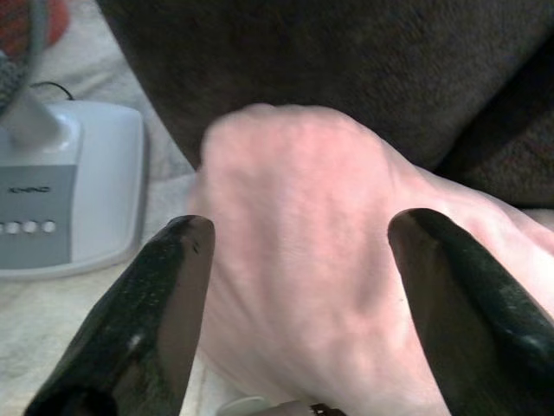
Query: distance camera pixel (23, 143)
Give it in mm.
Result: 419 millimetres.
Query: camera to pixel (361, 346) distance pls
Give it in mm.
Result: 137 millimetres.
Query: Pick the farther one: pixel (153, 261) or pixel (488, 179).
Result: Pixel (488, 179).
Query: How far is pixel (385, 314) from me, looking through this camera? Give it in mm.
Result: 134 millimetres.
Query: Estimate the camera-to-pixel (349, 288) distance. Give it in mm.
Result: 133 millimetres.
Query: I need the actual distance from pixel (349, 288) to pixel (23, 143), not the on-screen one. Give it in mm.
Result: 454 millimetres.
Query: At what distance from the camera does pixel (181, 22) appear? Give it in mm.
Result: 147 millimetres.
